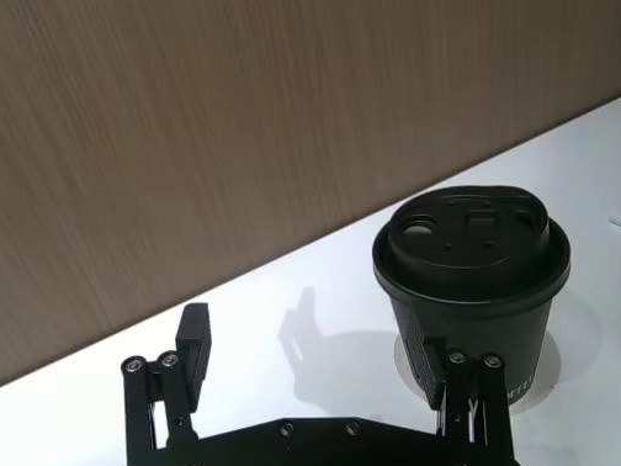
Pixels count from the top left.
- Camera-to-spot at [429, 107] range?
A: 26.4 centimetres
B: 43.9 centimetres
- B
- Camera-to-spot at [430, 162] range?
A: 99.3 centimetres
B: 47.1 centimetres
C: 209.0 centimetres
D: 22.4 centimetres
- B
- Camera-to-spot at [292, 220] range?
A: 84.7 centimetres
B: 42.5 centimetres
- B
